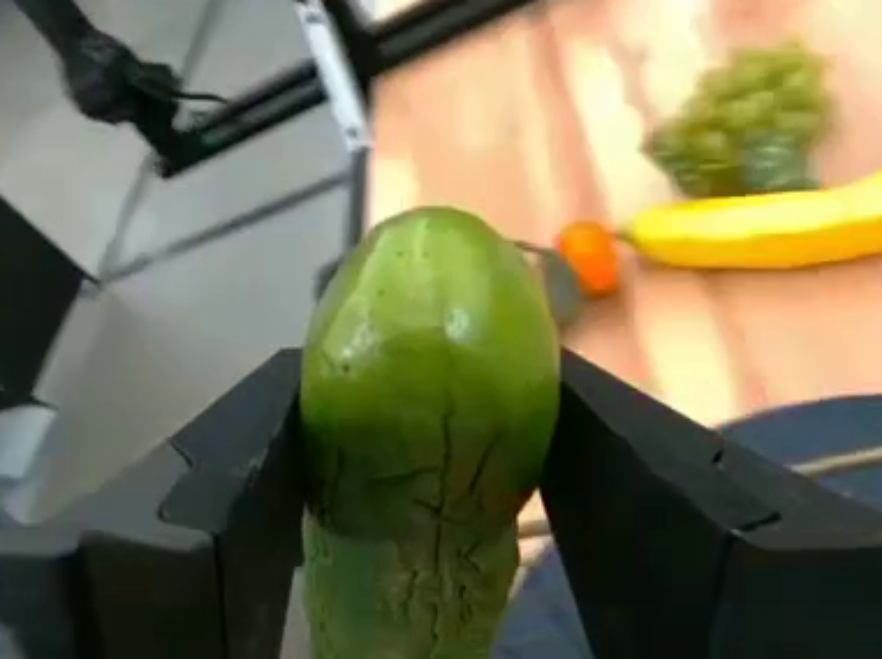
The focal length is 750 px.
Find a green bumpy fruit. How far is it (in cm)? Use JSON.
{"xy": [434, 343], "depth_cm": 7.9}
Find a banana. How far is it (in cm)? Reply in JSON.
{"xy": [797, 230], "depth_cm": 36.9}
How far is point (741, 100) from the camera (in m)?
0.412
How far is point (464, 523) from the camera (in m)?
0.087
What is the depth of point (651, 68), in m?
0.545
